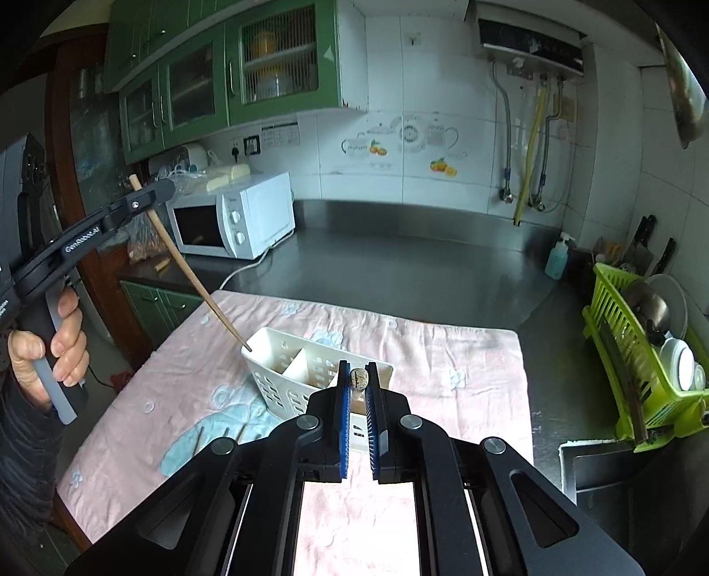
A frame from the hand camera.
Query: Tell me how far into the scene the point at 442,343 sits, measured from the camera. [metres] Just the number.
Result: 0.529
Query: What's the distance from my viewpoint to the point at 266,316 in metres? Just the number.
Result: 0.620
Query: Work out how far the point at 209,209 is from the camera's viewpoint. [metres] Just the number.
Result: 0.804
